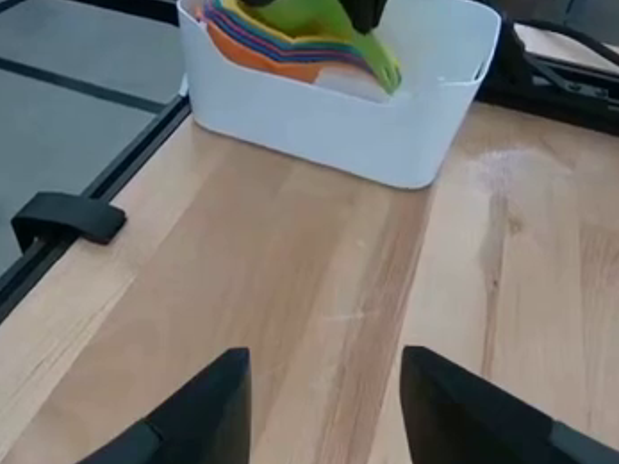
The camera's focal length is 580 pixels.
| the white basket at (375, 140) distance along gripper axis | 26.9 cm |
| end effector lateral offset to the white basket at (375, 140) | 5.5 cm right |
